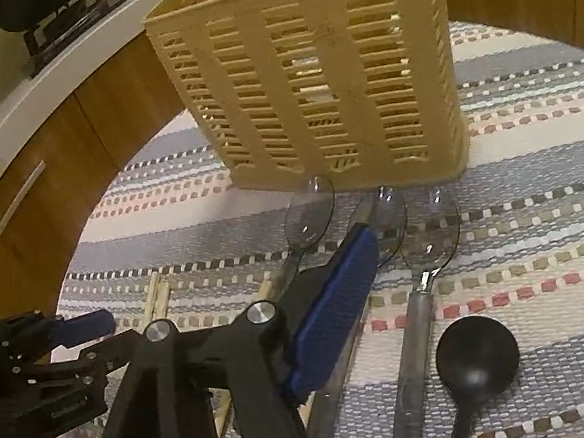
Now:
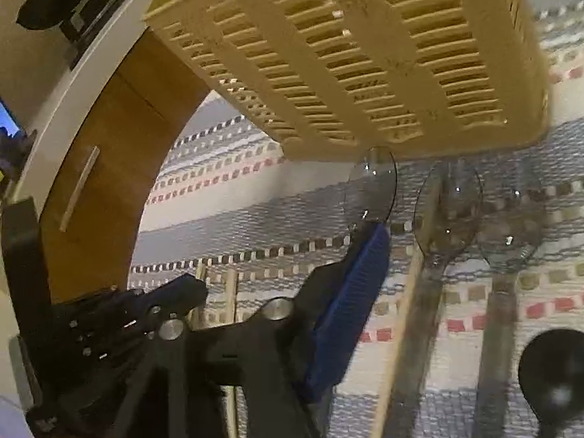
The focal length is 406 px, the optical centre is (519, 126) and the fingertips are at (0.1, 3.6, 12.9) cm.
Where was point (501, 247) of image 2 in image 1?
[422, 259]
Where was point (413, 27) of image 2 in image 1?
[367, 61]
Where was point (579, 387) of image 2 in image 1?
[495, 376]
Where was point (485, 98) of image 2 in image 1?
[415, 132]
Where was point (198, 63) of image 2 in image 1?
[180, 75]
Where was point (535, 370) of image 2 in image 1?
[454, 360]
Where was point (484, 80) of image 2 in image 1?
[416, 116]
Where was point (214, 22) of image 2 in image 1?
[209, 36]
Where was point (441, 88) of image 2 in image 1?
[381, 119]
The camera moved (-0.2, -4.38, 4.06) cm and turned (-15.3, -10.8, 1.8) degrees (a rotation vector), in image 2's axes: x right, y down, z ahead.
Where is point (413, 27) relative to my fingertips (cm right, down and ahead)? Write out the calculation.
In image 1: (367, 61)
Lens distortion: small
With the camera's turn undone = (367, 61) rotated by (15.3, 10.8, -1.8) degrees = (438, -48)
Disparity in y = -48 - 27 = -75 px
Pixels from centre = -48 - 126 = -174 px
Depth = (focal length * move down - pixels from centre * move ahead) / disparity = (406 * (-4.38) - (-174) * 4.06) / (-75) = (-1778.28 - (-706.44)) / (-75) = -1071.84 / (-75) = 14.3 cm
Right of the camera ≈ -3.9 cm
Down from the camera ≈ -3.7 cm
Offset = (right, down, depth) - fingertips = (-3.9, -3.7, 14.3) - (0.1, 3.6, 12.9) = (-4.0, -7.3, 1.4) cm
Would closing now pinch that exact spot? no
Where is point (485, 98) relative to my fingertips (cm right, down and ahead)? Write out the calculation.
In image 1: (415, 132)
Lens distortion: small
With the camera's turn undone = (415, 132) rotated by (15.3, 10.8, -1.8) degrees = (491, 25)
Disparity in y = 25 - 98 = -73 px
Pixels from centre = 25 - 126 = -101 px
Depth = (focal length * move down - pixels from centre * move ahead) / disparity = (406 * (-4.38) - (-101) * 4.06) / (-73) = (-1778.28 - (-410.06)) / (-73) = -1368.22 / (-73) = 18.7 cm
Right of the camera = (x - centre x) * depth / focal length = (485 - 519) * 18.7 / 406 = -1.6 cm
Down from the camera = (y - centre y) * depth / focal length = (98 - 126) * 18.7 / 406 = -1.3 cm
Offset = (right, down, depth) - fingertips = (-1.6, -1.3, 18.7) - (0.1, 3.6, 12.9) = (-1.7, -4.9, 5.8) cm
Would closing now pinch that exact spot? no
